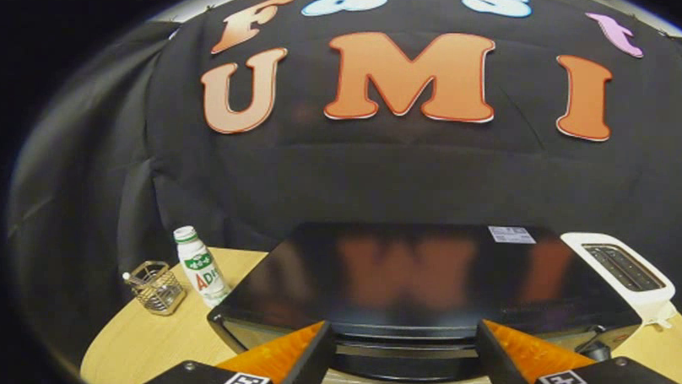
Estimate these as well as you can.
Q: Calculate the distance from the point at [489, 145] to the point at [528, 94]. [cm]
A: 18 cm
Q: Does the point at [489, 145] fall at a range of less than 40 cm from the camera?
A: Nope
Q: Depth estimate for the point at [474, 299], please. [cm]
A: 18 cm
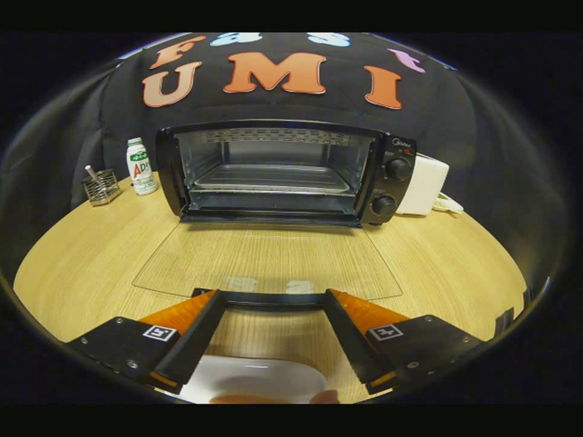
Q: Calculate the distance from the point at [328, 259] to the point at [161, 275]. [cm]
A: 23 cm
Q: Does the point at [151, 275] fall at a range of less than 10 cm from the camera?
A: Nope
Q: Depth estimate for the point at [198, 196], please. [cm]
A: 29 cm
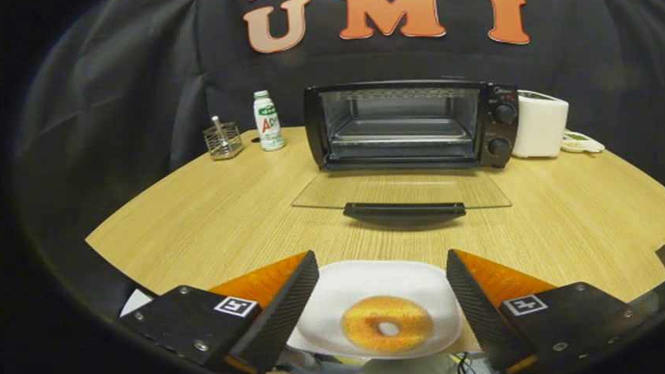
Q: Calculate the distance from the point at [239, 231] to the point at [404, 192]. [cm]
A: 26 cm
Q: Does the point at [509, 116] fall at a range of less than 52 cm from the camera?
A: Yep
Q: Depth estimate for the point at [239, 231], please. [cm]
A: 36 cm
